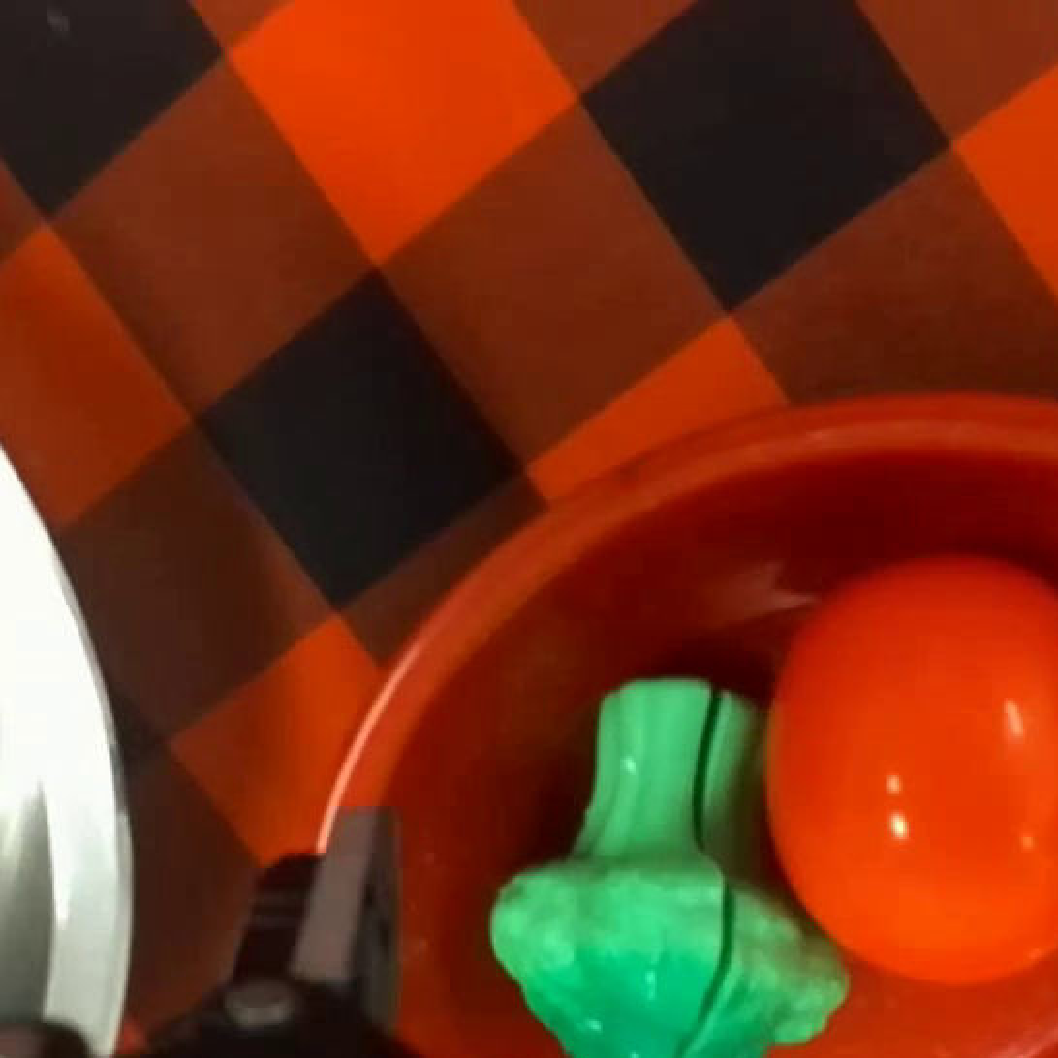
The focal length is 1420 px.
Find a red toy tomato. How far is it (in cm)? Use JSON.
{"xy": [929, 714], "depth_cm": 18.6}
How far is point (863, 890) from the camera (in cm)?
19.2
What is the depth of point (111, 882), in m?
0.177
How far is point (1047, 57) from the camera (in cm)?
20.5
